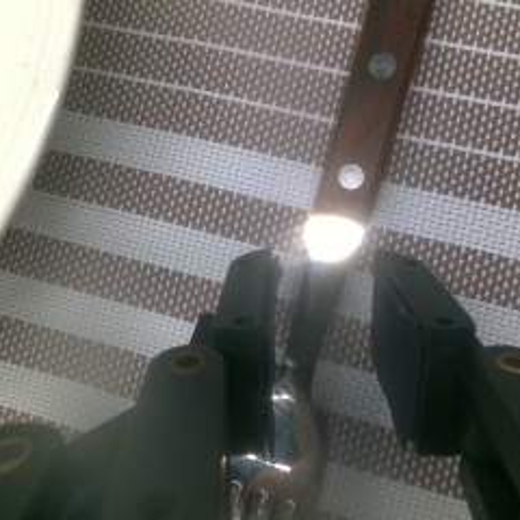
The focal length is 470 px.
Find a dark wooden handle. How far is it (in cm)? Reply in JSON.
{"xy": [393, 29], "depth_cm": 10.9}
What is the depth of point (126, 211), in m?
0.120
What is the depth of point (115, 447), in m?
0.062
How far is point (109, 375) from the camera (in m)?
0.117
